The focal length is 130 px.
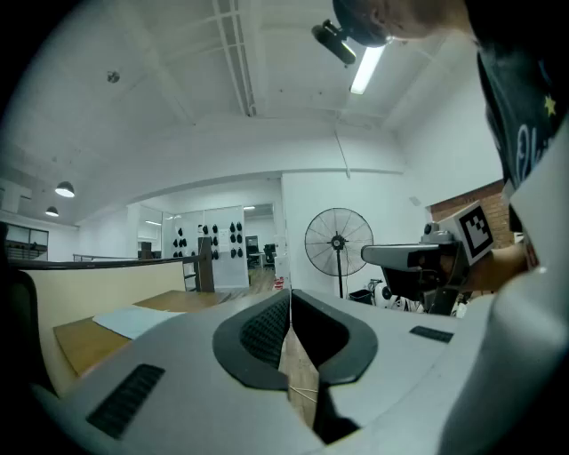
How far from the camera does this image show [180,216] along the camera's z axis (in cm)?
366.9

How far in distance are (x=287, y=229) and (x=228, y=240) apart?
2516mm

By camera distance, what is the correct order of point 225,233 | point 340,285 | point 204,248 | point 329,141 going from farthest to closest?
point 225,233 → point 329,141 → point 204,248 → point 340,285

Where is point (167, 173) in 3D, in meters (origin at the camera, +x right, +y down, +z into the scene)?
(-2.138, -0.934, 1.836)

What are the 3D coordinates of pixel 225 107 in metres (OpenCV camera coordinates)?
(-1.159, -2.225, 1.885)

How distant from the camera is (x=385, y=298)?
1442 millimetres

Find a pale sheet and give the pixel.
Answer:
(133, 320)

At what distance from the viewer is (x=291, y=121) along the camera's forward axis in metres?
2.075

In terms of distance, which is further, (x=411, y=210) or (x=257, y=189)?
(x=257, y=189)

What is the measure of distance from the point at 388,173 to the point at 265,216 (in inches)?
134.48

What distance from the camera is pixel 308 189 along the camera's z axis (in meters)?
1.916

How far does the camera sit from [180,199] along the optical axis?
3.585 meters

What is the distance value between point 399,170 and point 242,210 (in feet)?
12.936

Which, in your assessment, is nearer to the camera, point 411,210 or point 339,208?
point 339,208

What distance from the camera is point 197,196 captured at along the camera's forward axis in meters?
3.667

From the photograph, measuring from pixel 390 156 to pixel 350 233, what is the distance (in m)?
1.932

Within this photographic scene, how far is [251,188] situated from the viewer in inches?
148.68

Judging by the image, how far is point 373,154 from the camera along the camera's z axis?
6.575 ft
